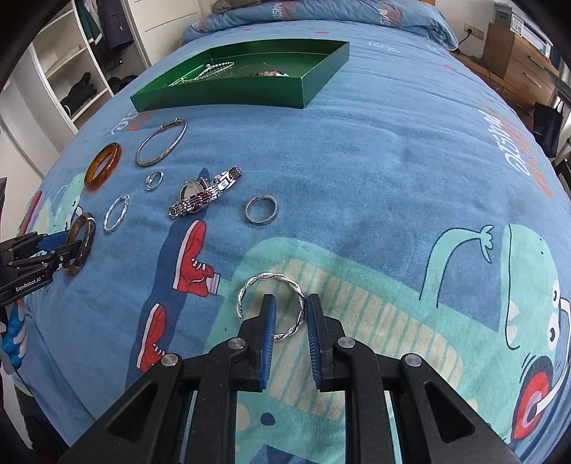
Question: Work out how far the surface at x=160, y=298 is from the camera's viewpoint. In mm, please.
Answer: 119

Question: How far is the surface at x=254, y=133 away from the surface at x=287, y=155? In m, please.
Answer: 0.043

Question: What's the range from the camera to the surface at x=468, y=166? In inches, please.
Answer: 5.4

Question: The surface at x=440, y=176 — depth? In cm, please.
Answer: 13.4

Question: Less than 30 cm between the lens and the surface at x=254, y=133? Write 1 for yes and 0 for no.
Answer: 1

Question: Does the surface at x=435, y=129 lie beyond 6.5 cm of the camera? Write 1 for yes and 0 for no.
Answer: 1

